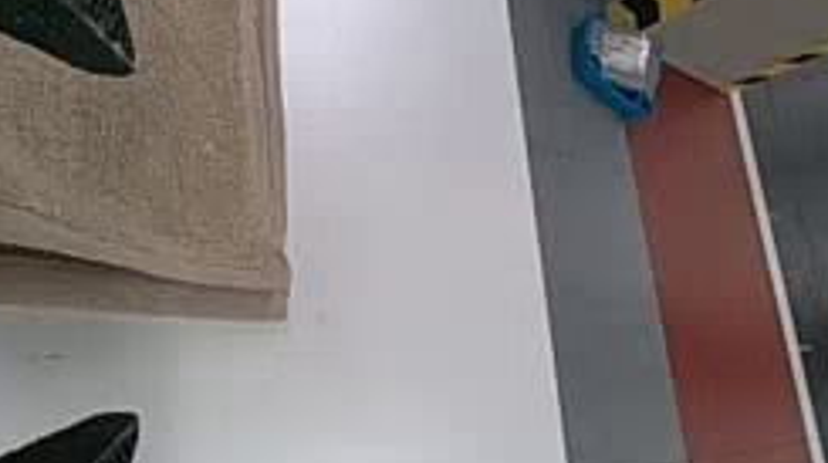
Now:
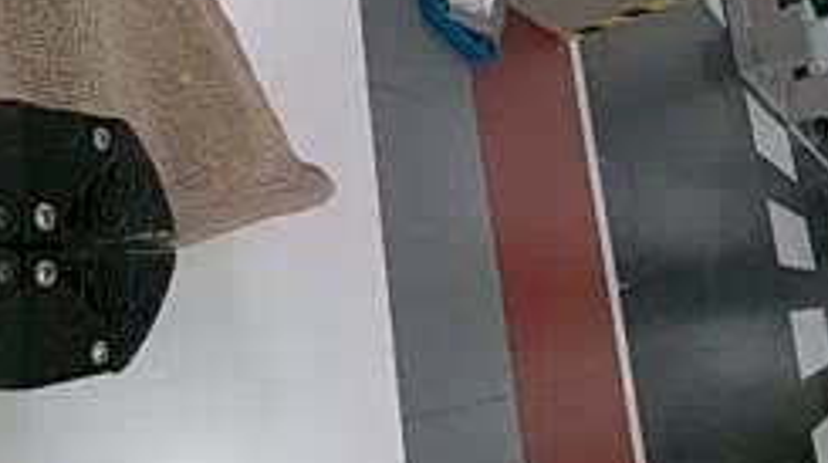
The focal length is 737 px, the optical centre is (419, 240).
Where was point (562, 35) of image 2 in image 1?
[723, 88]
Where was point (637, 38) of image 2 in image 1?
[806, 86]
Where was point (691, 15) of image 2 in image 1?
out of view
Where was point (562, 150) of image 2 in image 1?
[729, 205]
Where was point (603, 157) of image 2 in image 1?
[775, 211]
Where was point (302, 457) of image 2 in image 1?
out of view
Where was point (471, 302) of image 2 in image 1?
[636, 362]
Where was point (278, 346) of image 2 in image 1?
[446, 356]
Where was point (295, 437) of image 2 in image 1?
[463, 444]
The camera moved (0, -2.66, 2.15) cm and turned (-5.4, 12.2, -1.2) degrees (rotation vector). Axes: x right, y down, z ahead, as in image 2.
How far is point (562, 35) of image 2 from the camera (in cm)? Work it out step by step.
Match in image 1: (723, 88)
Lens distortion: small
Corrected for the turn = (723, 88) rotated by (5.4, -12.2, 1.2) degrees = (560, 30)
Parallax in y = 30 − 35 = -5 px, too small to triangulate
Depth ≈ 292.3 cm
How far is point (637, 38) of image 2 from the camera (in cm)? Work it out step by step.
Match in image 1: (806, 86)
Lens distortion: small
Corrected for the turn = (806, 86) rotated by (5.4, -12.2, 1.2) degrees = (633, 34)
Parallax in x = 633 − 637 = -4 px, too small to triangulate
Depth ≈ 389.3 cm
